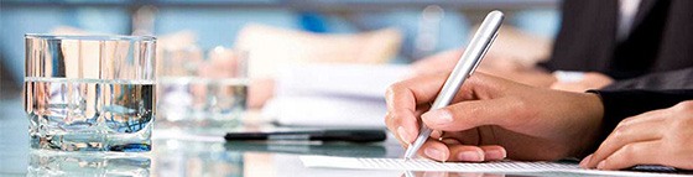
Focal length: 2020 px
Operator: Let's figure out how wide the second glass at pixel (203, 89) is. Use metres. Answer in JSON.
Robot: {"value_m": 0.08}
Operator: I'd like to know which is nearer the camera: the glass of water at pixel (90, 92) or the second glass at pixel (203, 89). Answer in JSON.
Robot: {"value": "glass of water"}
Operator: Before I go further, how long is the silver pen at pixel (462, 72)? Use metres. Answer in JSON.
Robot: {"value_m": 0.12}
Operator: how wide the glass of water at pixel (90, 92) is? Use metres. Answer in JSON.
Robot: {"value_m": 0.09}
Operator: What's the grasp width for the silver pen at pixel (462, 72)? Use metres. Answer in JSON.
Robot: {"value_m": 0.01}
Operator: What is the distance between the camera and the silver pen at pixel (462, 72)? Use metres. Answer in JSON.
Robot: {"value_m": 1.37}
